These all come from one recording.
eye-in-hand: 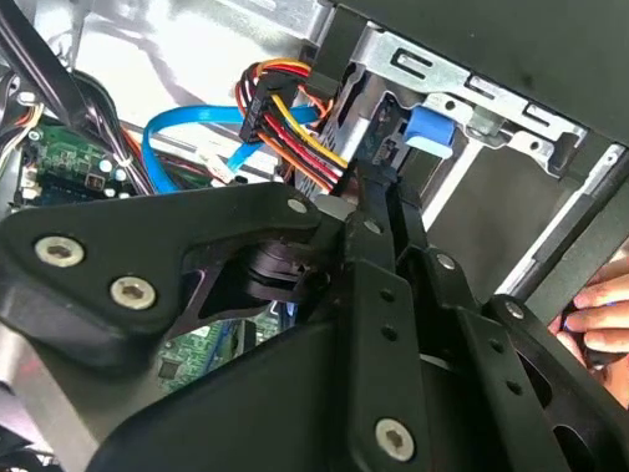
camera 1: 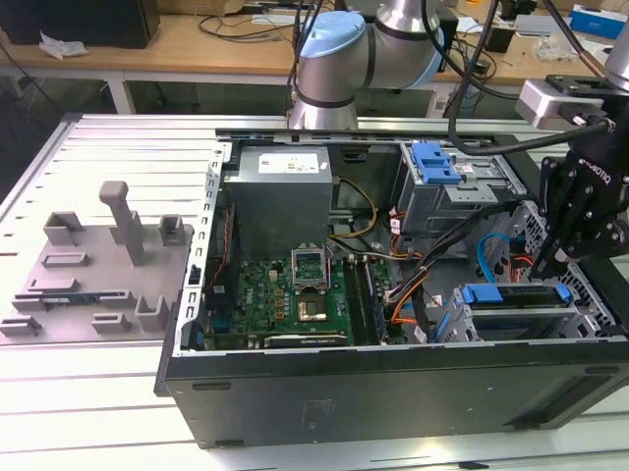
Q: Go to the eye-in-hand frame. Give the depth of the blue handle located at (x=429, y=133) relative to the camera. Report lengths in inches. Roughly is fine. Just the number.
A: 6
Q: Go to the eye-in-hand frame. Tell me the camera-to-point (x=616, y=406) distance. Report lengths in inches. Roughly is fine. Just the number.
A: 4
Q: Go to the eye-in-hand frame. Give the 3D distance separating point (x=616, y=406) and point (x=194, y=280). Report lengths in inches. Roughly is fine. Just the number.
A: 3
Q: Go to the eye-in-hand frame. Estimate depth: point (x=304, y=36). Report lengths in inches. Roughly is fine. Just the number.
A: 5
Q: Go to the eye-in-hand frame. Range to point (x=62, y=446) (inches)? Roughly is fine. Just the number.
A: 3
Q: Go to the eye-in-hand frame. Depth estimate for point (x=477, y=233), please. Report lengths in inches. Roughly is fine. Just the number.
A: 10
